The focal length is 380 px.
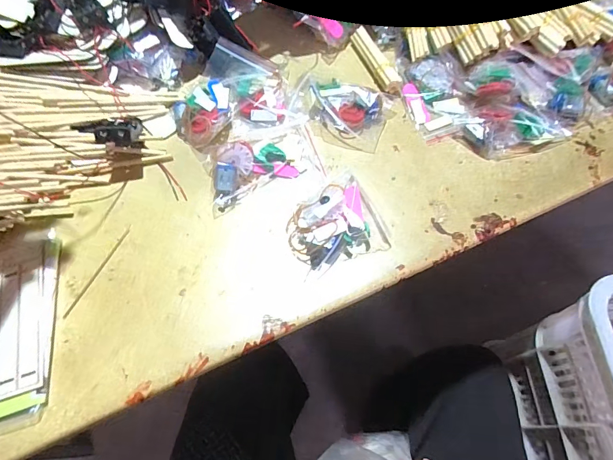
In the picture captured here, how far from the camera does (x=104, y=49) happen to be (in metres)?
0.410

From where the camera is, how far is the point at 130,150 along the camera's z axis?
0.391 m

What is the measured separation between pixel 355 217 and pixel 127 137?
0.737ft

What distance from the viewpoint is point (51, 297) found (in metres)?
0.320

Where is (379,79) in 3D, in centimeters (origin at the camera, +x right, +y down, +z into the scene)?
(8.1, -16.7, 42.7)

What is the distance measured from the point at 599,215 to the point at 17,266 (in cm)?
156.2

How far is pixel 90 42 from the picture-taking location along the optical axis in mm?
406

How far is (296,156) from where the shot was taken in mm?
387

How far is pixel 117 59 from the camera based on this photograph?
0.417 metres

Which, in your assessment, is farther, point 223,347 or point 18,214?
point 18,214

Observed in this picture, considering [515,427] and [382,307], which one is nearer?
[515,427]

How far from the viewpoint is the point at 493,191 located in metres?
0.367

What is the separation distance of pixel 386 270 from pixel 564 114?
0.257 meters

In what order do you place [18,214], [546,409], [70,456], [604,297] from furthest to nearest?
[70,456] → [546,409] → [604,297] → [18,214]

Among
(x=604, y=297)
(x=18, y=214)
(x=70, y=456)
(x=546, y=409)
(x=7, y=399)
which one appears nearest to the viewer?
(x=7, y=399)

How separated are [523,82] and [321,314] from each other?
1.102 feet

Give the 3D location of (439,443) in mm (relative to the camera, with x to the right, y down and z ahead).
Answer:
(168, 268, 486)

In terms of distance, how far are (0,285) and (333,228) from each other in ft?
0.942

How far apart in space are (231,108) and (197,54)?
9.9 centimetres

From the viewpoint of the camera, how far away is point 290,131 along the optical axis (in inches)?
15.82

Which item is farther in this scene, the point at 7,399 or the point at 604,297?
the point at 604,297

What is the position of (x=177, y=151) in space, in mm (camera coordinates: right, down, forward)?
(-135, -82, 397)

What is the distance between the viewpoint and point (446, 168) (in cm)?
38.2
